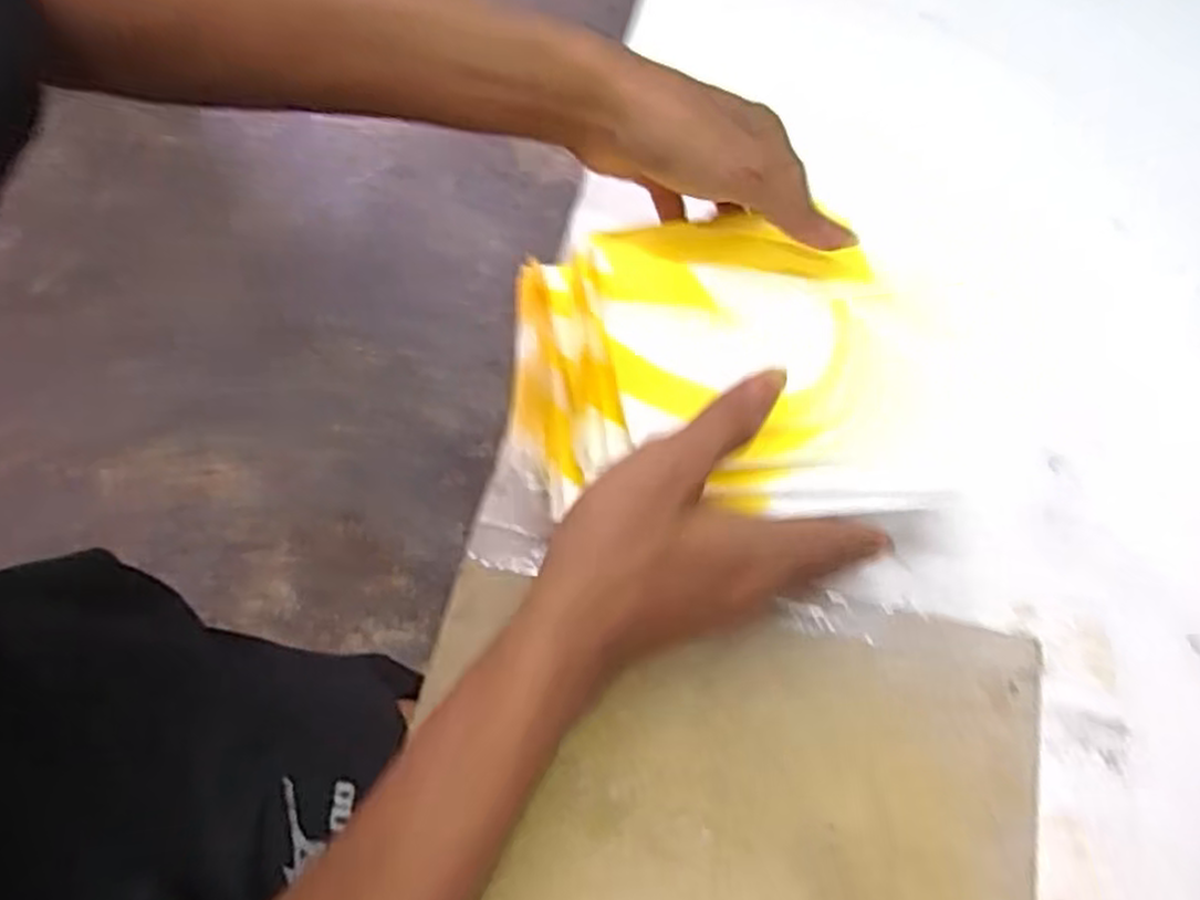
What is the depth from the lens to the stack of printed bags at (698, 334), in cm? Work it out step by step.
Opposite edges: (514, 363), (940, 363)
Physical span parallel to the image plane ~ 19.7 cm
Span in the image = 940 - 514 = 426 px
Focal length ~ 830 px
Depth = focal length * physical span / span in the image = 830 * 19.7 / 426 = 38.4 cm
